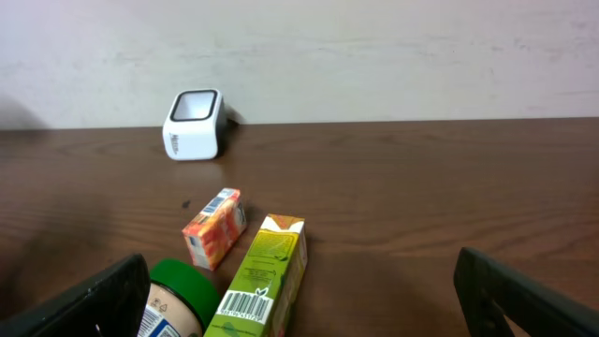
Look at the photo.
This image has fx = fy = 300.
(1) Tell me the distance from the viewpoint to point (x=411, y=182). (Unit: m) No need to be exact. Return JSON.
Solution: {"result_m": 0.42}
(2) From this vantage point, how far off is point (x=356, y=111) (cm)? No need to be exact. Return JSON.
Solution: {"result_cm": 60}
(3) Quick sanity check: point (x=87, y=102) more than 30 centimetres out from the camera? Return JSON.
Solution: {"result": true}
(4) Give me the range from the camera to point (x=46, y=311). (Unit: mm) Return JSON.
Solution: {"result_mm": 62}
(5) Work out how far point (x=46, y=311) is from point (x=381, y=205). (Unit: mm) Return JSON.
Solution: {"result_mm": 353}
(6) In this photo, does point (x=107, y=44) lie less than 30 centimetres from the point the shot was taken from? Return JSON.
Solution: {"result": false}
